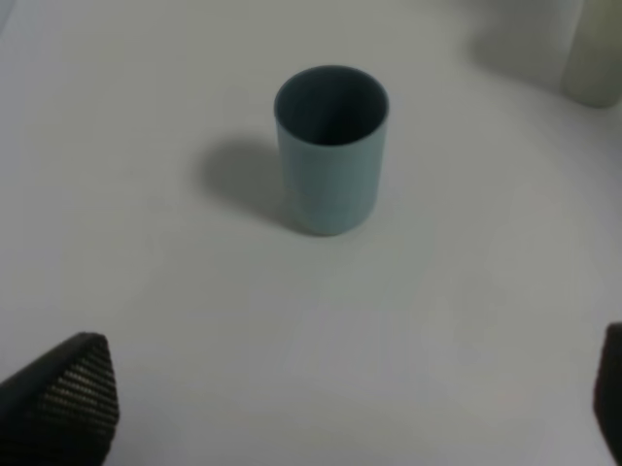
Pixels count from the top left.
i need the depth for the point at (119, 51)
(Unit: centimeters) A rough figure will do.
The depth is 49 cm.
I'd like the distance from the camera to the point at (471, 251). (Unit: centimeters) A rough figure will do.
It's roughly 38 cm from the lens.
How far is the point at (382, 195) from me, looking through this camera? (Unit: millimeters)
The point at (382, 195) sits about 403 mm away.
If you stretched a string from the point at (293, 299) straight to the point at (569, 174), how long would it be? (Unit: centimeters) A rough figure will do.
Straight line: 21 cm.
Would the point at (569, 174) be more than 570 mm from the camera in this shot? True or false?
False.
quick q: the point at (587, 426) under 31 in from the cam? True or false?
True.
